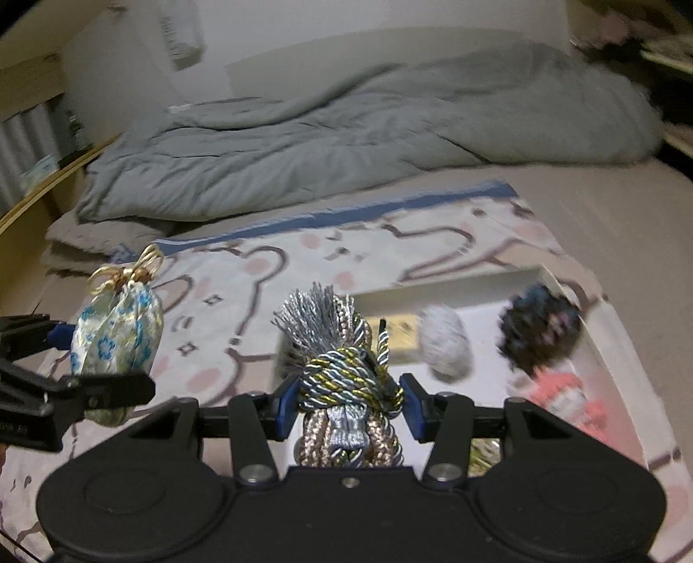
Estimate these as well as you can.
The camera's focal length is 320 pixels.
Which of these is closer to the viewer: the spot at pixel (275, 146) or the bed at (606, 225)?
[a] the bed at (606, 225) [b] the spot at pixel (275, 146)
a
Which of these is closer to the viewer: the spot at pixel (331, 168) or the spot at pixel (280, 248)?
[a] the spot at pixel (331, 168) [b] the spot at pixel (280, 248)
b
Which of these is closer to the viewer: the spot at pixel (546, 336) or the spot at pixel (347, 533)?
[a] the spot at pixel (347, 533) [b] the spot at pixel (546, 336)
a
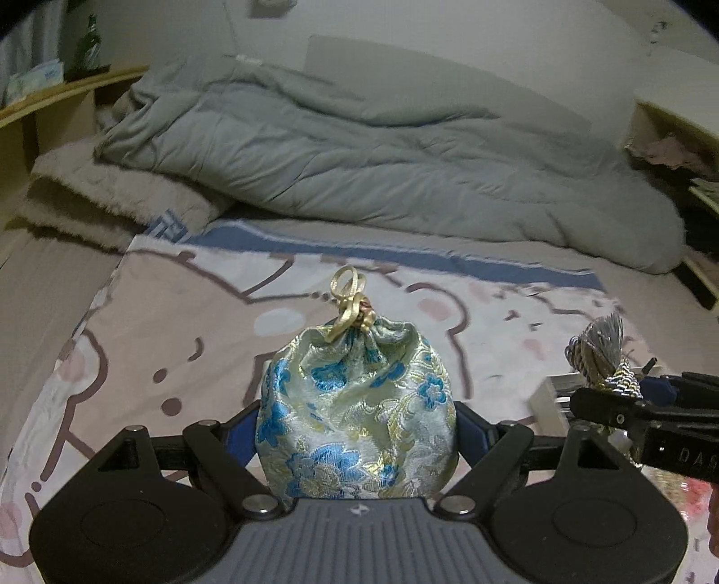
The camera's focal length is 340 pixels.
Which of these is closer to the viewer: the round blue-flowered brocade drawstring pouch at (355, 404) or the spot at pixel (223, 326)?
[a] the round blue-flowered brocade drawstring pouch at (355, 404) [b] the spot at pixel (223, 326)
a
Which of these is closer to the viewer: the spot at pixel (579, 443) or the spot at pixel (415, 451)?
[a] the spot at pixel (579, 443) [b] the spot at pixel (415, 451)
a
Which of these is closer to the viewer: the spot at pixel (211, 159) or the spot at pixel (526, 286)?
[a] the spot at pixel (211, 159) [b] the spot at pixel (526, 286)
a
